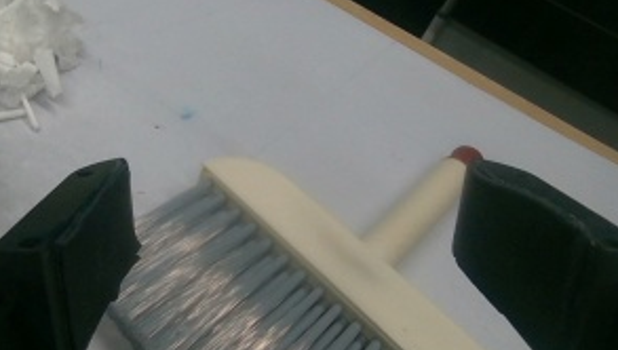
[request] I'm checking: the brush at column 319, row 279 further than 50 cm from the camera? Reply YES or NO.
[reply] NO
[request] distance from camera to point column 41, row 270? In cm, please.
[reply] 6.0 cm
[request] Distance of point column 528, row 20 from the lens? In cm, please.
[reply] 148.5 cm
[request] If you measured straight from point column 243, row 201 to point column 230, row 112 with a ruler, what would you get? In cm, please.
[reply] 7.9 cm
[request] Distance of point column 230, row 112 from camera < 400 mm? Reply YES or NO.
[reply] YES
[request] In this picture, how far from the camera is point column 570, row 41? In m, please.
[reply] 1.455 m
